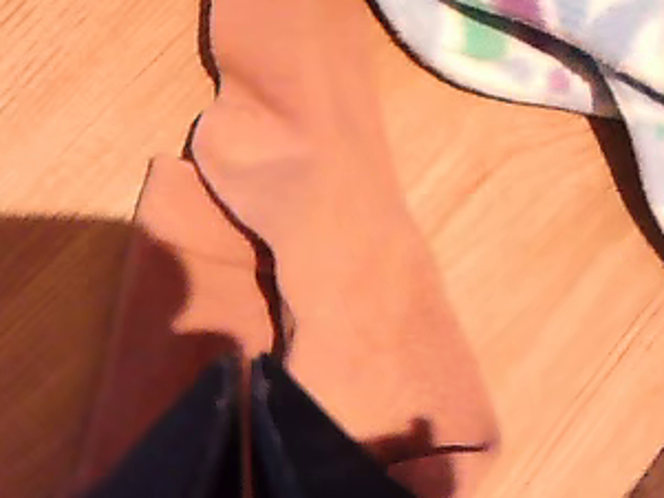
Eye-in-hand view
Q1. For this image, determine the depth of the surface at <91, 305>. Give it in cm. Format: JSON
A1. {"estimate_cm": 30.7}

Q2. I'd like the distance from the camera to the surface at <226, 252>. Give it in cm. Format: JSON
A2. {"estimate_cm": 31.9}

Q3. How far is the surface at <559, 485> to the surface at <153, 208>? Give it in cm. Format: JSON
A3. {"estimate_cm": 15.0}

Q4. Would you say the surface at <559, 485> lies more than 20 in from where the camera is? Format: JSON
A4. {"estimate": false}

